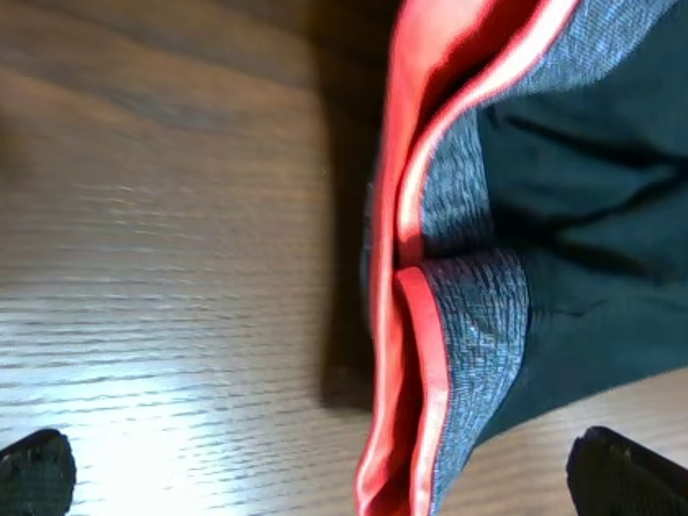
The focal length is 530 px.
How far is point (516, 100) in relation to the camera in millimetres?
198

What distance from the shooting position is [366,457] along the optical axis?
0.566 ft

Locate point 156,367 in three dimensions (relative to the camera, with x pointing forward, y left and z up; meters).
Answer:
(0.165, 0.059, -0.035)

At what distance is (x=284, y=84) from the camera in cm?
16.4

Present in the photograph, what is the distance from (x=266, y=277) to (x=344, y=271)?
3.0 centimetres

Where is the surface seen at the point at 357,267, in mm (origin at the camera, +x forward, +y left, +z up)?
(193, -5, -4)

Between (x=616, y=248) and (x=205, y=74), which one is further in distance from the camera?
(x=616, y=248)

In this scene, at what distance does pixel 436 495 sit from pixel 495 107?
13.6 cm

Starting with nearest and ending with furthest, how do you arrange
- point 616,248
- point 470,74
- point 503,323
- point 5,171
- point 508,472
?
point 5,171
point 470,74
point 503,323
point 616,248
point 508,472

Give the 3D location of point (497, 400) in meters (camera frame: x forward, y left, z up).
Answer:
(0.184, -0.052, -0.049)

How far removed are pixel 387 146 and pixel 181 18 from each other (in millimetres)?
68

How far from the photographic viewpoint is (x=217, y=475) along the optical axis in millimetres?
185

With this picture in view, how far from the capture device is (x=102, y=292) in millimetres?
152

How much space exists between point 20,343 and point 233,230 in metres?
0.068

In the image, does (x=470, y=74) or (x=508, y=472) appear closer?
(x=470, y=74)

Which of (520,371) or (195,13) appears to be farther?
(520,371)

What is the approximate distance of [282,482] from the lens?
0.199 meters

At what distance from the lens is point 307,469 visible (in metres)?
0.204

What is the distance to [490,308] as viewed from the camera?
0.174 meters

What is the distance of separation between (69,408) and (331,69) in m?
0.132

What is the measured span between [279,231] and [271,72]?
4.9 centimetres

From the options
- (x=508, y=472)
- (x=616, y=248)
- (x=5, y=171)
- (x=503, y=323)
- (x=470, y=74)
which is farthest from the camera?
(x=508, y=472)

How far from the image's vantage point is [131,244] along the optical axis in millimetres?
153
